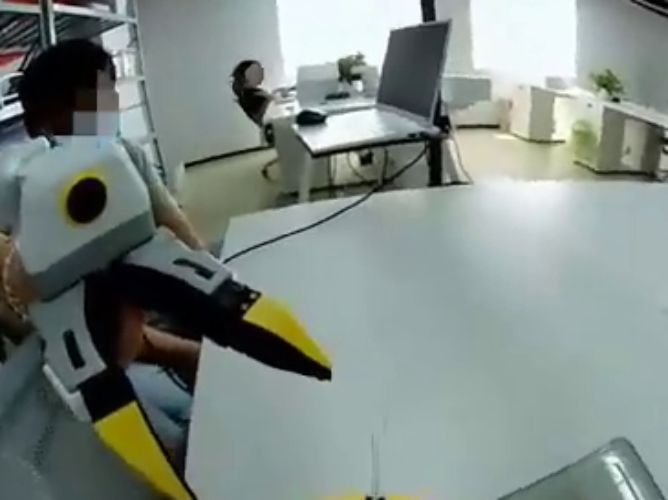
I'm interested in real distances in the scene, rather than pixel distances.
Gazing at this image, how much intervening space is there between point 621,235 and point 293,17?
4422 millimetres

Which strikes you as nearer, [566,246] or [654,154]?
[566,246]

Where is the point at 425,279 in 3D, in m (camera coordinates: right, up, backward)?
(0.116, -0.036, -0.479)

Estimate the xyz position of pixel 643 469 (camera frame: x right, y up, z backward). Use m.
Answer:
(0.184, -0.120, -0.145)

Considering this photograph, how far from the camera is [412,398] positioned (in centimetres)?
31.4

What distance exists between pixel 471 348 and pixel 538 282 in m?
0.163

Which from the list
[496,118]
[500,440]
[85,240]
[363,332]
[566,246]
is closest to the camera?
[85,240]

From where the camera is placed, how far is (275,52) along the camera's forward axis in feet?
13.394

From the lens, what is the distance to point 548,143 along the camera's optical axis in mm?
4068

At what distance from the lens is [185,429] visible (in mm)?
317

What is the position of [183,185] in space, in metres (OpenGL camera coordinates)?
(-1.621, 0.745, -3.959)

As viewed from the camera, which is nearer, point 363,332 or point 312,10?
point 363,332

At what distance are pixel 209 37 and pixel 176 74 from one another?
0.581 meters

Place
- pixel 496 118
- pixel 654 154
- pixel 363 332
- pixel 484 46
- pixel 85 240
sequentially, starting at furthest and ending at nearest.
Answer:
pixel 496 118
pixel 484 46
pixel 654 154
pixel 363 332
pixel 85 240

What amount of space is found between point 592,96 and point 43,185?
4.611 meters

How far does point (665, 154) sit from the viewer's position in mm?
3090

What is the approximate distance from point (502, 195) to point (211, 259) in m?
0.664

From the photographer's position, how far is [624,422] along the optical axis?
0.809ft

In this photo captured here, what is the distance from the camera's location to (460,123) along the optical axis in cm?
463.6

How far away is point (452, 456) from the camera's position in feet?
0.840

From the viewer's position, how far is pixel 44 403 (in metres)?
0.205

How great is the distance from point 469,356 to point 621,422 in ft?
0.545

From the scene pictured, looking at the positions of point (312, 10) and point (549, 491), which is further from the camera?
point (312, 10)
